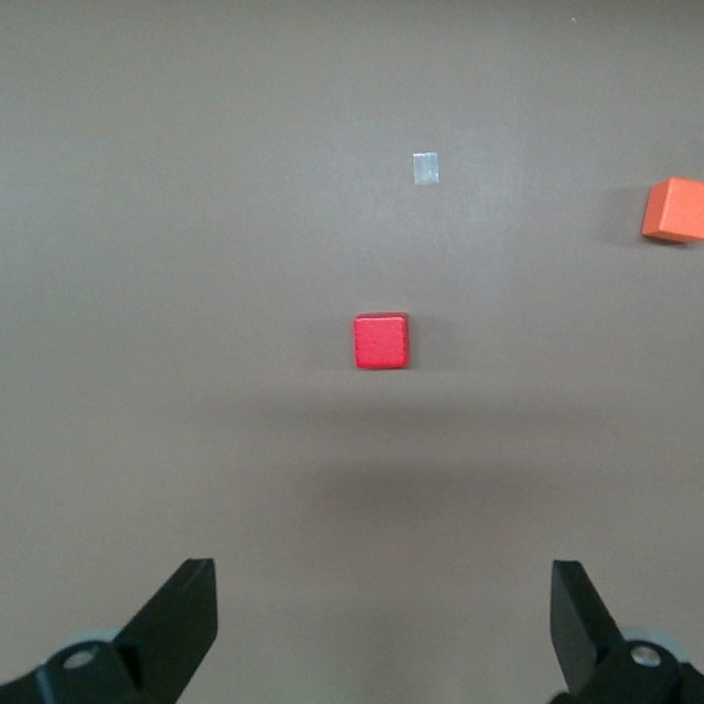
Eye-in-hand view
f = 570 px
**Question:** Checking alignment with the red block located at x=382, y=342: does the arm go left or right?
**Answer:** The answer is left.

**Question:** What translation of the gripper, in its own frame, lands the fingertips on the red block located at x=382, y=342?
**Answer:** Move 1.1 in to the left, 1.7 in up and 14.9 in forward.

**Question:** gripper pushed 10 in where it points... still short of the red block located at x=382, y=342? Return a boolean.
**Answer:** true

